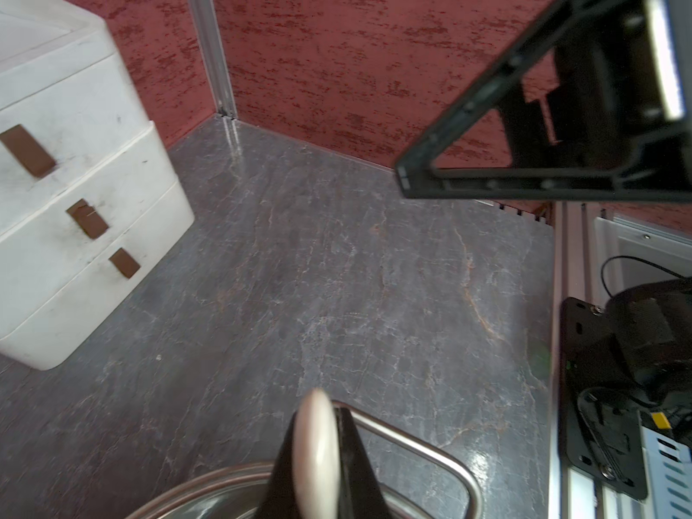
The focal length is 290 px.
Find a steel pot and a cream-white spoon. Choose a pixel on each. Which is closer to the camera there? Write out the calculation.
Steel pot: at (203, 489), depth ≈ 14.7 cm
Cream-white spoon: at (315, 448), depth ≈ 7.4 cm
Depths: 7.4 < 14.7
Closer to the camera: cream-white spoon
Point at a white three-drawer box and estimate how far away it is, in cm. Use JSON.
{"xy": [23, 202], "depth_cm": 26.3}
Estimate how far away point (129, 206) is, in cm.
36.0
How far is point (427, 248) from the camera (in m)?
0.46
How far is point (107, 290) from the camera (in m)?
0.37
